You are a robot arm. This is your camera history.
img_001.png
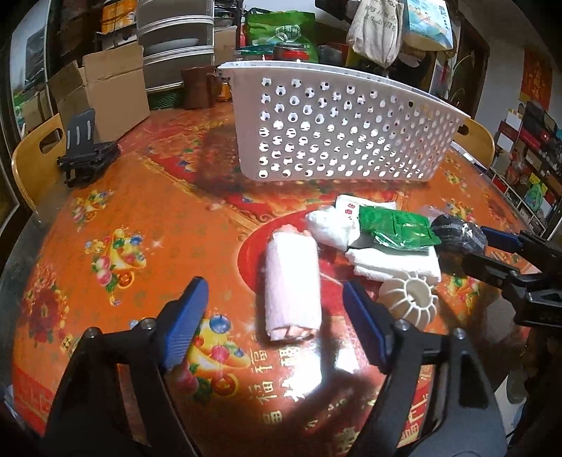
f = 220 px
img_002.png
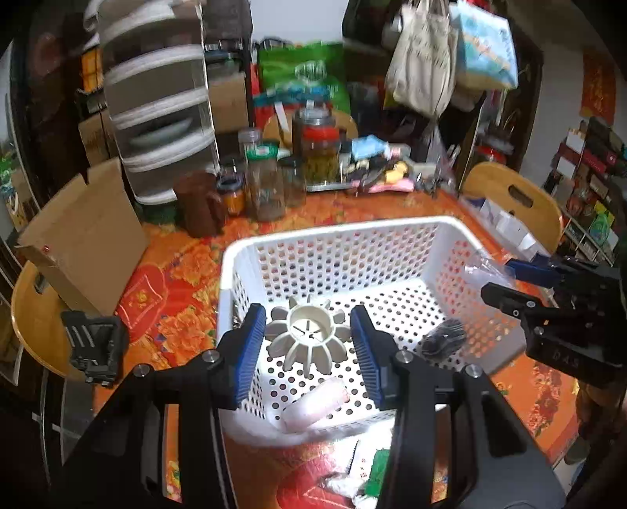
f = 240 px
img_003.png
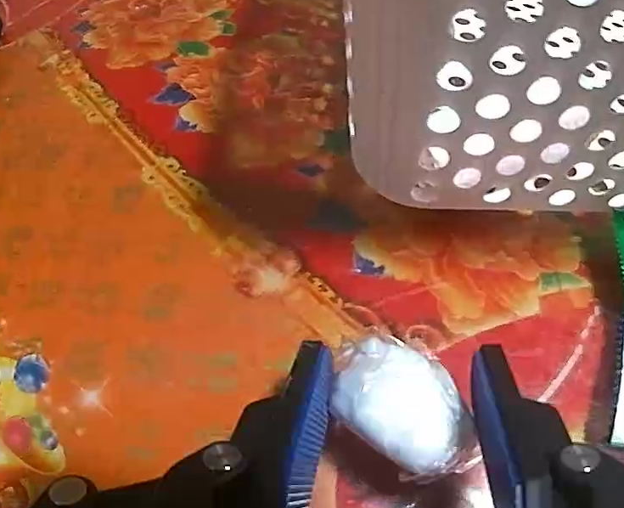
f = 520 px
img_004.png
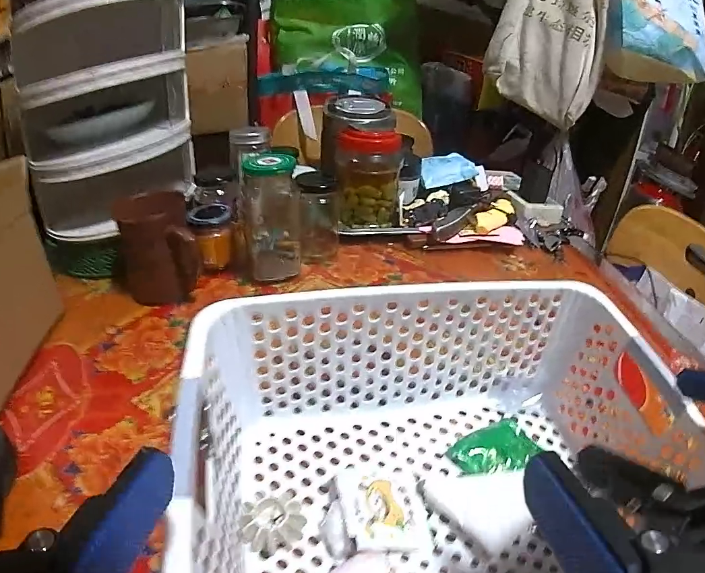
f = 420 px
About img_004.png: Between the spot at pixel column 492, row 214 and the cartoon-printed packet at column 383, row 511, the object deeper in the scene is the spot at pixel column 492, row 214.
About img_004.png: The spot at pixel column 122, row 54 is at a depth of 0.37 meters.
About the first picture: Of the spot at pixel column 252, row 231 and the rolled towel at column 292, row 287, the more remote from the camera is the spot at pixel column 252, row 231.
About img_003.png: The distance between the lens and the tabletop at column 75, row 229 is 0.18 meters.
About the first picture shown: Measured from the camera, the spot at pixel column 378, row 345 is 0.07 meters away.
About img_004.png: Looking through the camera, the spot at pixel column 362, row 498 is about 0.26 meters away.
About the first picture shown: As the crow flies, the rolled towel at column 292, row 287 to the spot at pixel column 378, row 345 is 0.06 meters.
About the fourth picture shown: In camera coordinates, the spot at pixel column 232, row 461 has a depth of 0.26 meters.
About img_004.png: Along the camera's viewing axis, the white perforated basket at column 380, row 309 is 0.28 meters out.
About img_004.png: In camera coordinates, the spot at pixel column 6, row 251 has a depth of 0.31 meters.
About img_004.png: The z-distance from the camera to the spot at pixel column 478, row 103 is 1.07 meters.
